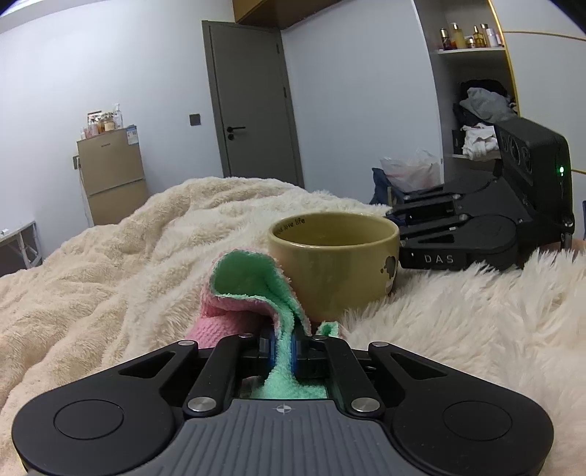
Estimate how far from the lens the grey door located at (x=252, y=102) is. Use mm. 2055 mm
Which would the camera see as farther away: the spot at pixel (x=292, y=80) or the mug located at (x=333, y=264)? the spot at pixel (x=292, y=80)
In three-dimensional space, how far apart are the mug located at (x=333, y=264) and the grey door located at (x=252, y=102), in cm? 236 cm
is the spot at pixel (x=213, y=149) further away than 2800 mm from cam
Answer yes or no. no
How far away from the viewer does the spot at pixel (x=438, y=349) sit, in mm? 94 mm
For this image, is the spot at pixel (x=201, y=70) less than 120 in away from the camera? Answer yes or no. yes
